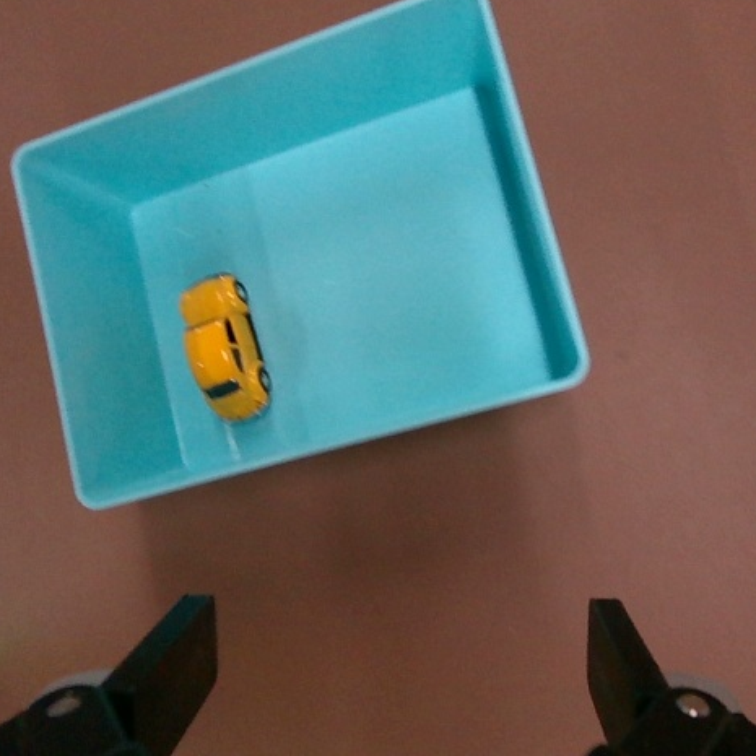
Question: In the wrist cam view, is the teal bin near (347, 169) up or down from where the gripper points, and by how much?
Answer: It's 184mm up.

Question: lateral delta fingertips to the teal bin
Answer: Just about 61mm to the left.

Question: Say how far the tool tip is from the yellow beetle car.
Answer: I'd put it at 313mm.

